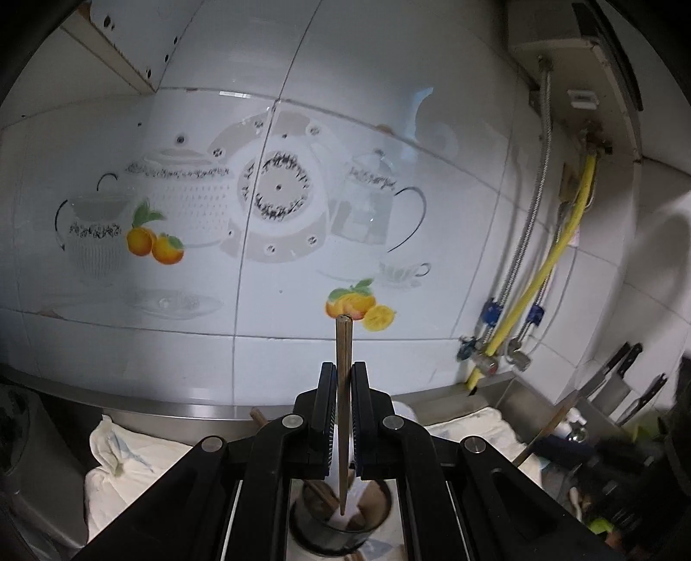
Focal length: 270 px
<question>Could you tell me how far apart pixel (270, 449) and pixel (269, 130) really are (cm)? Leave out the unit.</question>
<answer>24.7</answer>
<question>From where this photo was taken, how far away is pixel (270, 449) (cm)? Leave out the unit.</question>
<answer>6.6</answer>
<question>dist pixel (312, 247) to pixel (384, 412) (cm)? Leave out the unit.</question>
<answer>20.9</answer>
